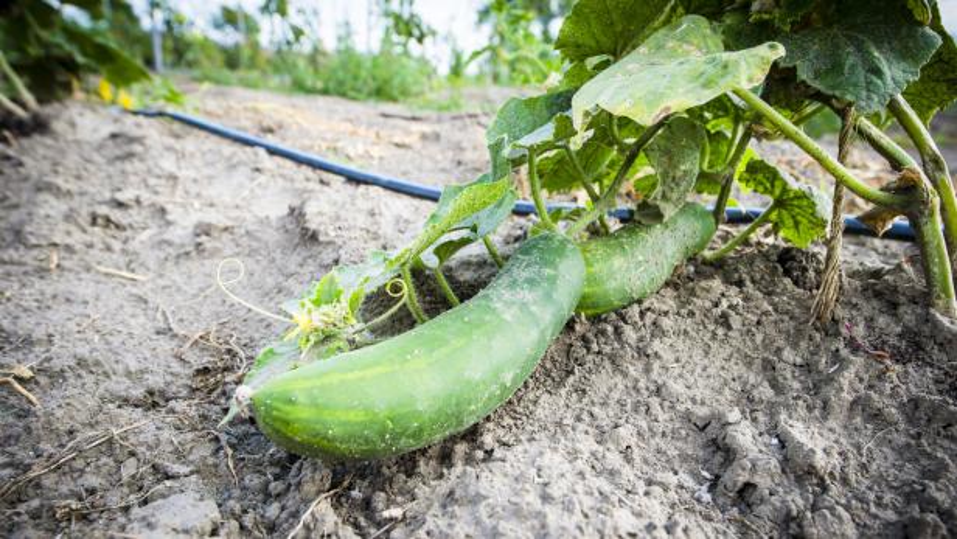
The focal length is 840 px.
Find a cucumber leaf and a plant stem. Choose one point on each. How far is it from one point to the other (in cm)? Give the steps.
Cucumber leaf: pixel (673, 73), depth ≈ 47.9 cm
Plant stem: pixel (931, 168), depth ≈ 59.2 cm
Gap across the image ≈ 21.3 cm
Depth gap = 59.2 - 47.9 = 11.3 cm
Distance = √(gap across the image² + depth gap²) = √(21.3² + 11.3²) = 24.1 cm
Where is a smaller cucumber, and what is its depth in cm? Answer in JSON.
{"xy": [640, 258], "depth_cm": 60.0}
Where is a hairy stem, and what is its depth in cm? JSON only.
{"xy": [835, 232], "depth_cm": 57.6}
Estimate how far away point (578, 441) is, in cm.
52.1
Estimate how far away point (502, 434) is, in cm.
52.8
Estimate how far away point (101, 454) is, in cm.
53.1
